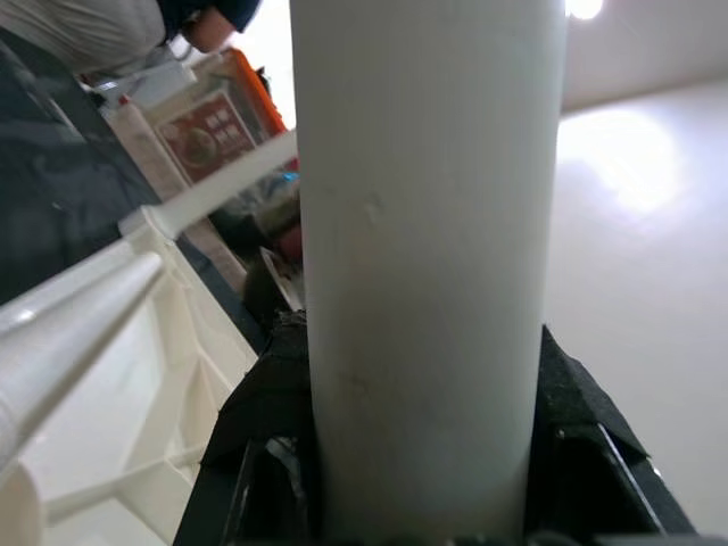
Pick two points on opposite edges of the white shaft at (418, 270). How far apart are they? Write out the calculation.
True span ≈ 3.1 cm
Edges: (305, 270), (544, 270)
Apparent span = 544 − 305 = 239 px
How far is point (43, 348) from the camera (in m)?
0.228
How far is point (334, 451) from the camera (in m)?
0.061
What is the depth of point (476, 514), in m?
0.059
